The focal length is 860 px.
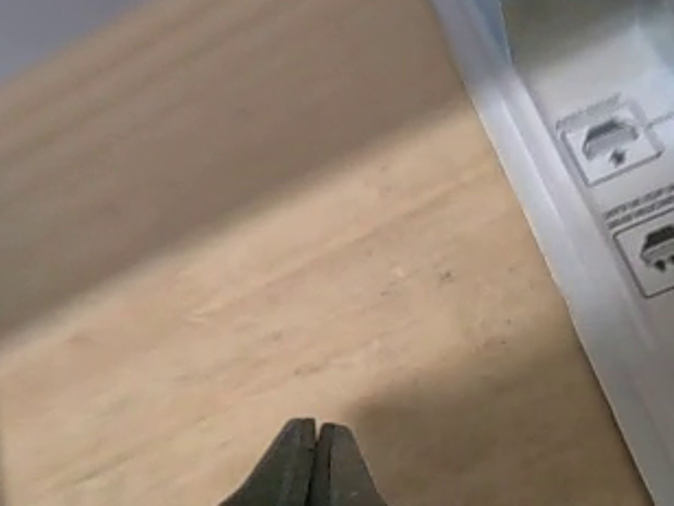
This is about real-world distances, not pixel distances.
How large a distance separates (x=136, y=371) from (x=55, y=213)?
60 mm

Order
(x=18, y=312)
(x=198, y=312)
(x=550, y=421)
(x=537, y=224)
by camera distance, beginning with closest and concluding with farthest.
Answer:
(x=550, y=421) < (x=537, y=224) < (x=198, y=312) < (x=18, y=312)

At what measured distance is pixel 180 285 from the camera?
0.666 feet

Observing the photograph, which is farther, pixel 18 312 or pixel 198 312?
pixel 18 312

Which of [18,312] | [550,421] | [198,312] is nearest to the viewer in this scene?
[550,421]

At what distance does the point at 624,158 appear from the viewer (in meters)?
0.176

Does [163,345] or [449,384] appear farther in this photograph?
[163,345]

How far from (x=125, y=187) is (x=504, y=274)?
0.347 feet

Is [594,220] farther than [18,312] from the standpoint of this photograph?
No

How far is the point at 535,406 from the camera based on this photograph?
157 mm

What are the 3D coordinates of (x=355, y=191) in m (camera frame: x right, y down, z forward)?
(0.004, -0.014, 0.199)

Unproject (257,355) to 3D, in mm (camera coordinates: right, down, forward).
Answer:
(-17, 22, 185)

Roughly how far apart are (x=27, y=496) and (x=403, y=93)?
12.7cm

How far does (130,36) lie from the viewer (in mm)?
259

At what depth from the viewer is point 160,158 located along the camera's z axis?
0.746 feet

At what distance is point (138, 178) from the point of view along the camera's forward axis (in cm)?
22.7

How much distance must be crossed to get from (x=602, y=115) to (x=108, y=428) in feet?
0.418

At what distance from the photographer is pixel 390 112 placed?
0.207 m

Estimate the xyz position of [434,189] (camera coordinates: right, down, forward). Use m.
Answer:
(0.021, -0.014, 0.191)

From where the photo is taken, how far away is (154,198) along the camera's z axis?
22.1cm

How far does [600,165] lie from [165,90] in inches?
4.81

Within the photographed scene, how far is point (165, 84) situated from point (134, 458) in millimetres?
108

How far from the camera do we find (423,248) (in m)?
0.184
